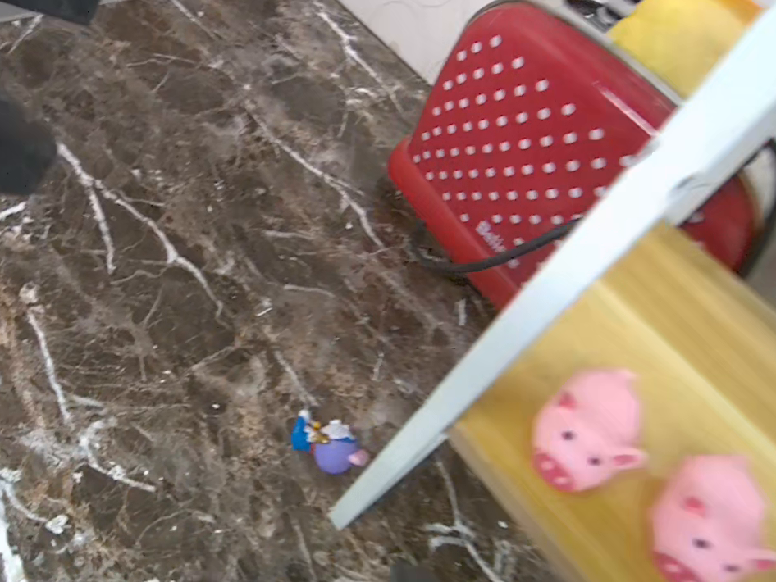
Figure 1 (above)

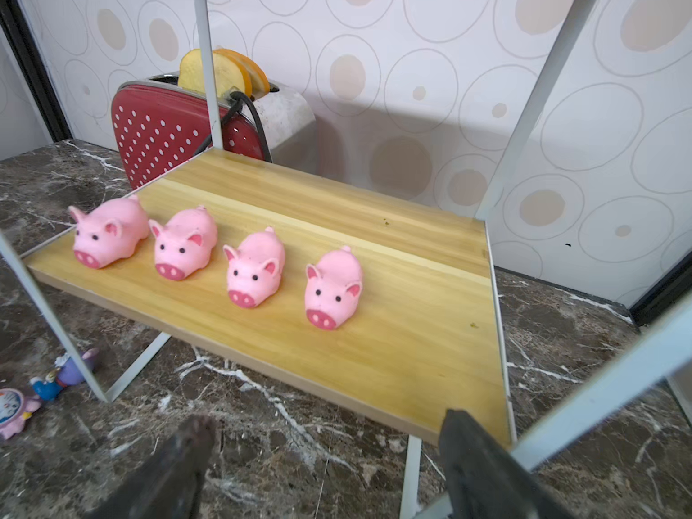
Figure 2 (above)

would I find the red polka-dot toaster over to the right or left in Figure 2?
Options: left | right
left

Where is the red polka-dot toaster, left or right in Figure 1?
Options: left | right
right

